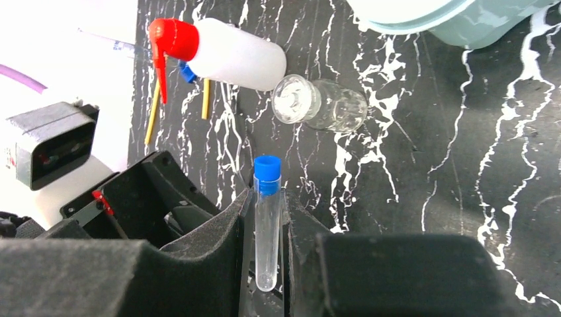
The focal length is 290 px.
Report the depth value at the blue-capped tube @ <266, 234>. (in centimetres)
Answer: 15.2 centimetres
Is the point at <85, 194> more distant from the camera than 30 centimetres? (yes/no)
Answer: no
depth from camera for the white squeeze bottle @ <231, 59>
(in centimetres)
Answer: 28.6 centimetres
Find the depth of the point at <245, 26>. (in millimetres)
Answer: 390 millimetres
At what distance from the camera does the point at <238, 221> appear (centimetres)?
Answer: 10.6 centimetres
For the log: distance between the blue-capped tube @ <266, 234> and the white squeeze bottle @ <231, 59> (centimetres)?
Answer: 19.8 centimetres
